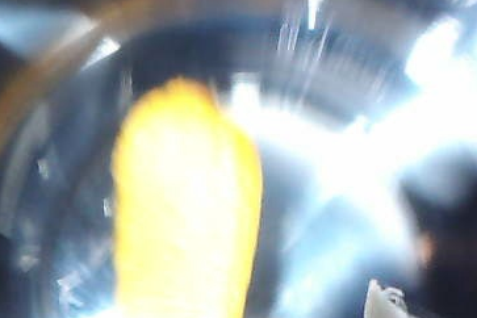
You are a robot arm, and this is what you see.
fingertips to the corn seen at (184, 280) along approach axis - 33 millimeters
